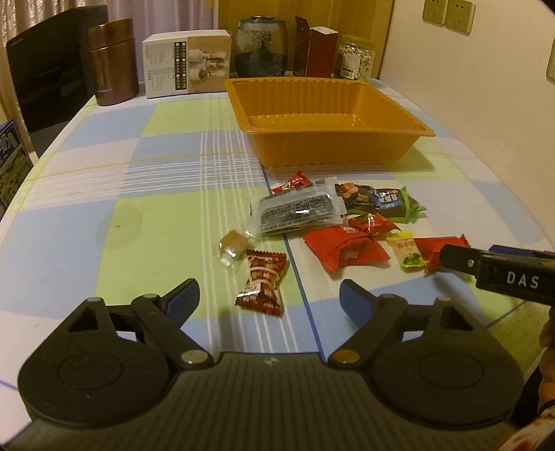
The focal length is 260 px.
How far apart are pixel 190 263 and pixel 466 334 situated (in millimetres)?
203

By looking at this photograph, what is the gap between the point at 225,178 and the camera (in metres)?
0.30

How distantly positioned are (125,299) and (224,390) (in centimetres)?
17.4

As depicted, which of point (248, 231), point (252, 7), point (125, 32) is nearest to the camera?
point (248, 231)

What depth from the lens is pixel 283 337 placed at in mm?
175

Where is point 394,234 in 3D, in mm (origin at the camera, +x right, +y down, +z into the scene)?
(125, 15, 243)

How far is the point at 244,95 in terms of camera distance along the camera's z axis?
396mm

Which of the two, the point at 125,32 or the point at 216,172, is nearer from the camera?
the point at 216,172

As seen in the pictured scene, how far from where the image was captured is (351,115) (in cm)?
45.4

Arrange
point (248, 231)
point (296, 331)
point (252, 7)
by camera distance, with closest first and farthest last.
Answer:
point (296, 331) < point (248, 231) < point (252, 7)

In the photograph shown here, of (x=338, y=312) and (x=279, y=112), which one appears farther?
(x=279, y=112)

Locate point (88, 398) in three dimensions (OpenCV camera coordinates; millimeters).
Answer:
(-40, 40, 36)

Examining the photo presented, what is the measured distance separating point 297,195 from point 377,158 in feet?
0.58

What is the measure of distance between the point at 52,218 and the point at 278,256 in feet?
0.88

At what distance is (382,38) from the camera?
0.60 metres

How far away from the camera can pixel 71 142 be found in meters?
0.35

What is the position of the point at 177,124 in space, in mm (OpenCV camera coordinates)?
(-156, -158, 390)

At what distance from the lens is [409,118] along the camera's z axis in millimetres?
336

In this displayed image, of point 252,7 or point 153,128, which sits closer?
point 153,128

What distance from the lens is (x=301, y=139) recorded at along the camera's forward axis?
27.8cm

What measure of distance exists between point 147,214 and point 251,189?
118 millimetres

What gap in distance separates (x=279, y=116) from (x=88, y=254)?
14.32 inches

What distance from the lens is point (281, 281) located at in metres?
0.21
